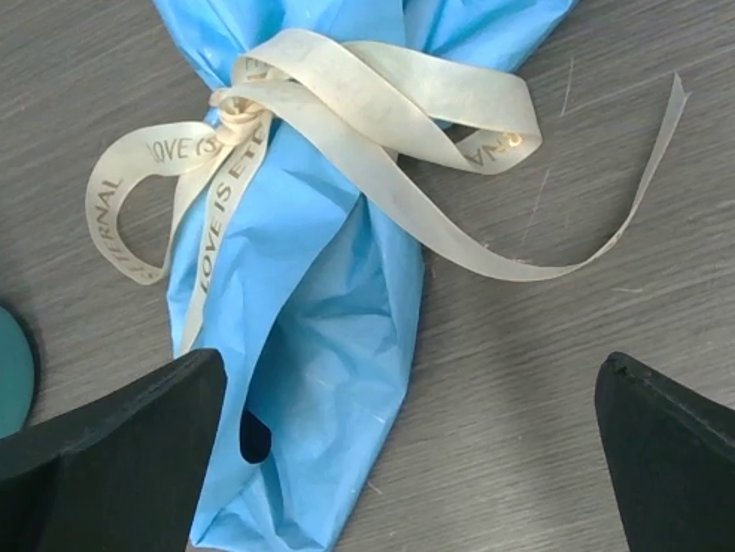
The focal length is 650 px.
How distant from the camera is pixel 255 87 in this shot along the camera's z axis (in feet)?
0.835

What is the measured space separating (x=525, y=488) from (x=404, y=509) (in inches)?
2.22

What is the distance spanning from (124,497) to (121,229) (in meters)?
0.270

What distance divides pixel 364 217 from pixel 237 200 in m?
0.052

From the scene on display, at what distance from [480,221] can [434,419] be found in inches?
3.66

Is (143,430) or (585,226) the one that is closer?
(143,430)

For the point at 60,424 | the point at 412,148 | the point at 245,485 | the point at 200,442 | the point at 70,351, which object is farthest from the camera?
the point at 70,351

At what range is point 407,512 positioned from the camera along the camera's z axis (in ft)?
0.959

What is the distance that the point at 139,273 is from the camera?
0.343 m

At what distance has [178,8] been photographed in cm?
29.8

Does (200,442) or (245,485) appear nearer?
(200,442)

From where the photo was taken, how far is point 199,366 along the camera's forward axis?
0.138 m

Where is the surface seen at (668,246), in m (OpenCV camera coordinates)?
(0.129, -0.012, 0.267)

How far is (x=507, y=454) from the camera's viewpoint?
28.1 cm

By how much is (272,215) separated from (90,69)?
7.02 inches

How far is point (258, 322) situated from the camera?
9.71 inches

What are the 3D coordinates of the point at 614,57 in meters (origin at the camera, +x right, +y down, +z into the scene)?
(0.110, -0.097, 0.281)

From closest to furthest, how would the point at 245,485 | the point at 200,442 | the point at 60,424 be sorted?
1. the point at 60,424
2. the point at 200,442
3. the point at 245,485

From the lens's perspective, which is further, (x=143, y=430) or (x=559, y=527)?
(x=559, y=527)

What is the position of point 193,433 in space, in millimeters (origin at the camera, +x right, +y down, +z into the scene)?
(-35, 32, 133)

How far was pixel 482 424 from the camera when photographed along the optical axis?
285 millimetres

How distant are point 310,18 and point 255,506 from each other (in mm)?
218

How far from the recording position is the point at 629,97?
0.277 meters
